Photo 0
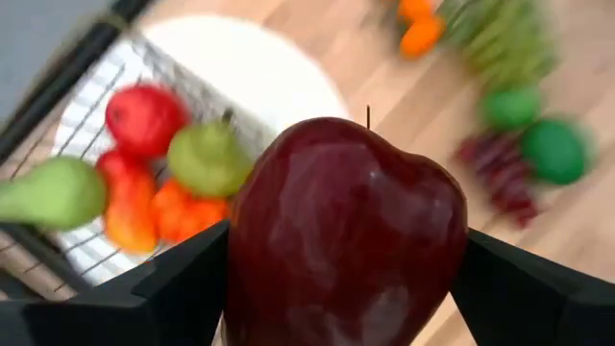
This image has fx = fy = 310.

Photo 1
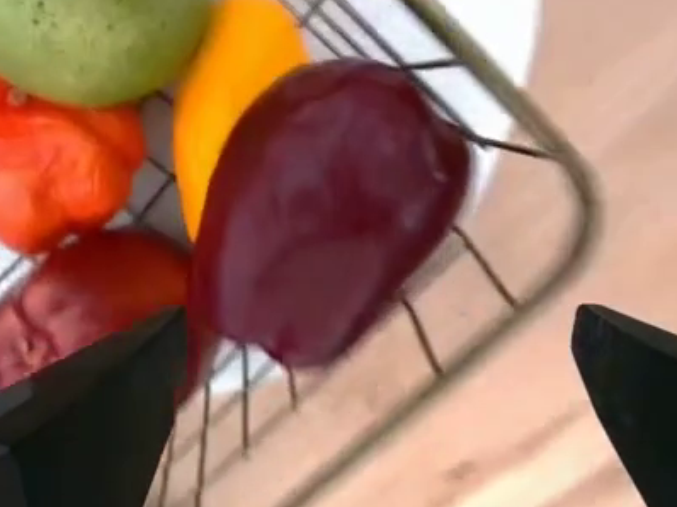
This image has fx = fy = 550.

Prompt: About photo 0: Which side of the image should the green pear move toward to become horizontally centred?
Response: right

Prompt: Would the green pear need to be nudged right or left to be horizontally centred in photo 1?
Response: right

